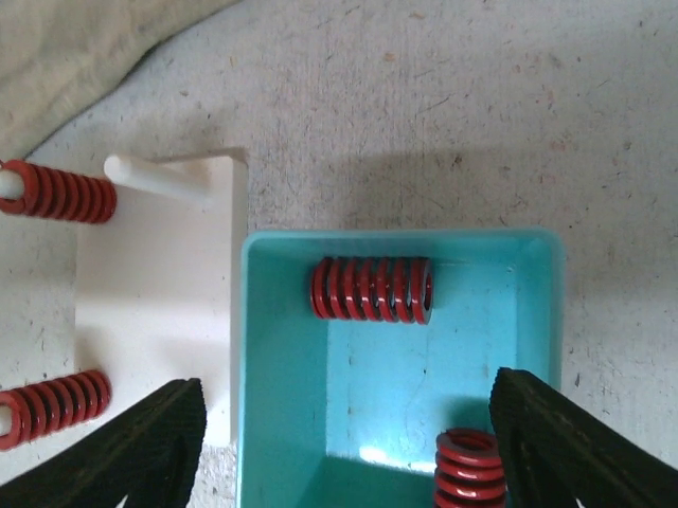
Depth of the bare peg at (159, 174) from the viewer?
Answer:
7.6 in.
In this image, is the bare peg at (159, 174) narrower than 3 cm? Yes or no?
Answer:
Yes.
